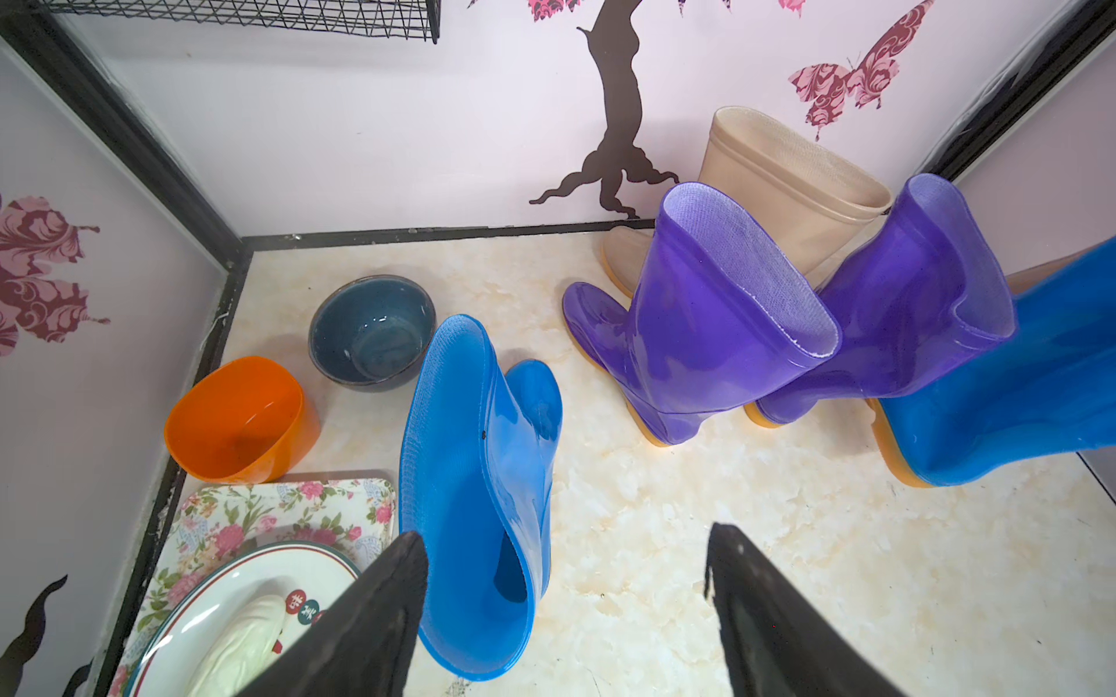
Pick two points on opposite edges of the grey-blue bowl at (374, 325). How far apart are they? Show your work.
True span ~ 13.5 cm
Edge pixels: (349, 385), (393, 275)
Span in pixels = sqrt((393 - 349)**2 + (385 - 275)**2) = 118 px
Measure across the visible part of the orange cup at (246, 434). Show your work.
True span ~ 12.1 cm
Edge pixels: (204, 378), (278, 477)
Span in pixels = sqrt((278 - 204)**2 + (477 - 378)**2) = 124 px
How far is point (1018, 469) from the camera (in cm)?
50.9
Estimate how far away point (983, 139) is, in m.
0.64
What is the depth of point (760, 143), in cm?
37.6
